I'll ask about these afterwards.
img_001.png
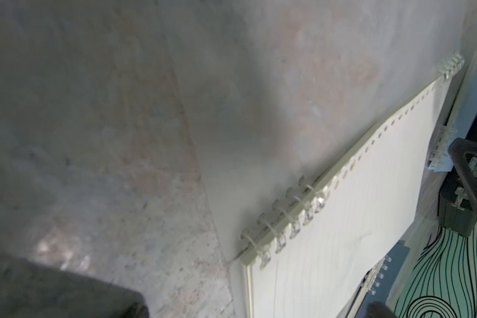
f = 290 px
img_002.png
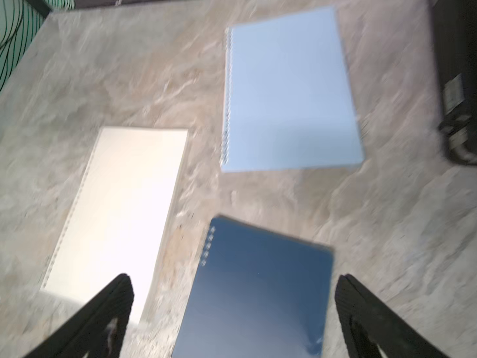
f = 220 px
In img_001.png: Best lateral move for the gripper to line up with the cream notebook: right.
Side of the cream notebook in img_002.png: left.
